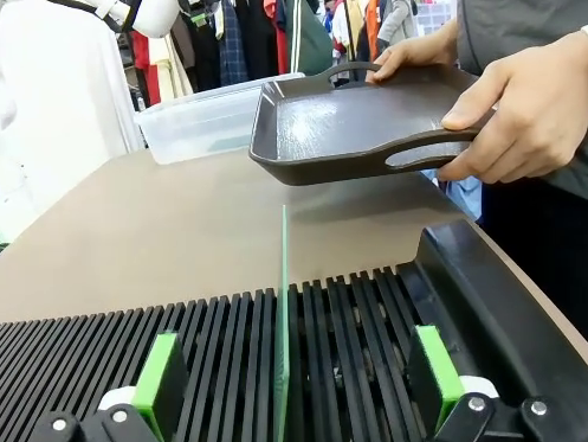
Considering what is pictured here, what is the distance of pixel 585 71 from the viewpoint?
10.15 inches

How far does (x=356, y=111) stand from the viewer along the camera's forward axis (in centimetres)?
53.8

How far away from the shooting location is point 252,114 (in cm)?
73.4

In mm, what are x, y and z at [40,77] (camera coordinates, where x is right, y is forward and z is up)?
(-1208, 1713, 682)

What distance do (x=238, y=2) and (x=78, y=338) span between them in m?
1.863

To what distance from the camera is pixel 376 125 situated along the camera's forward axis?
1.605 ft

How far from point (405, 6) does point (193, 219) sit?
3056 millimetres

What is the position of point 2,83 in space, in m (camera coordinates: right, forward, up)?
(-0.681, 0.801, 0.320)

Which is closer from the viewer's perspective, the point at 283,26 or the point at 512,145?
the point at 512,145

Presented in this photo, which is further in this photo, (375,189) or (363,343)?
(375,189)

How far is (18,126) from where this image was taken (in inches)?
70.15

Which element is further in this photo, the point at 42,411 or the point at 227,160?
the point at 227,160

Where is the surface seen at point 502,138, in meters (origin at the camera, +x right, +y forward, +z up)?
(0.150, 0.279, 0.059)

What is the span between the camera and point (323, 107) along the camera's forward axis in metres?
0.582

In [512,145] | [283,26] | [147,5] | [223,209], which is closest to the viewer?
[512,145]

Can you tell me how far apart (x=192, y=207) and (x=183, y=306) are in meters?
0.256

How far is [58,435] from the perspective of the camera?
9.5 cm

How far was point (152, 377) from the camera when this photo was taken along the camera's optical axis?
0.128m

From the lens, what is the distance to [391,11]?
114.78 inches

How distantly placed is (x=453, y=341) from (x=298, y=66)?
1.701 m

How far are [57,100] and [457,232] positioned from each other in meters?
2.028

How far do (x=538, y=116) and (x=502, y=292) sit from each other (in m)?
0.151

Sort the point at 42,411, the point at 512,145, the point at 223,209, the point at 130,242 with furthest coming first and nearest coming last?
the point at 223,209
the point at 130,242
the point at 512,145
the point at 42,411
